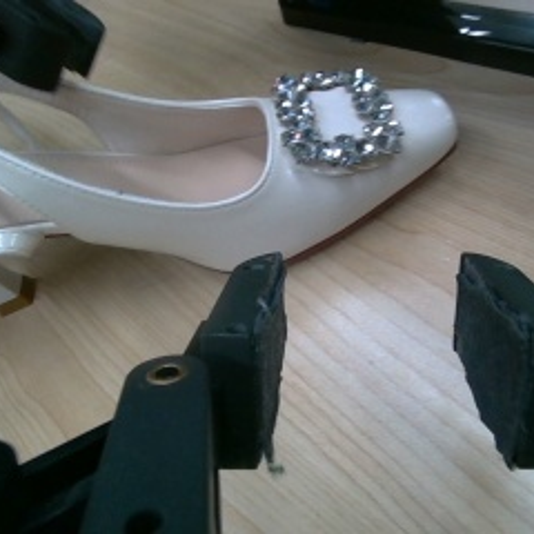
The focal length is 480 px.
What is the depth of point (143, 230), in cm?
16.6
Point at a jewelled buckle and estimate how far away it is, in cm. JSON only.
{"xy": [345, 152], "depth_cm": 16.4}
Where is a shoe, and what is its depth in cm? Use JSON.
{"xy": [221, 183], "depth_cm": 20.8}
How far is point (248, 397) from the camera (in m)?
0.074
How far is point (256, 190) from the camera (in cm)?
16.3
